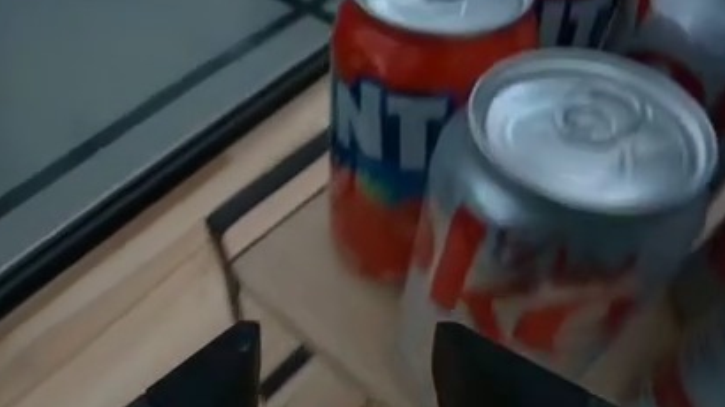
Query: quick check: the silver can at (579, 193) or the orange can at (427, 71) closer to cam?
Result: The silver can.
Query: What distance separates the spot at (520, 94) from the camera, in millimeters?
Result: 138 mm.
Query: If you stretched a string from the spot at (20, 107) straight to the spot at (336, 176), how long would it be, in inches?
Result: 75.3 in.
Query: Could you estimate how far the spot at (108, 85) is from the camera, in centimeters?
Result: 183.3 cm.
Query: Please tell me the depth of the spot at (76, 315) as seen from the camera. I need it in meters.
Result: 0.385 m.
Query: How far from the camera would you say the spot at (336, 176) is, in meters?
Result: 0.214 m.
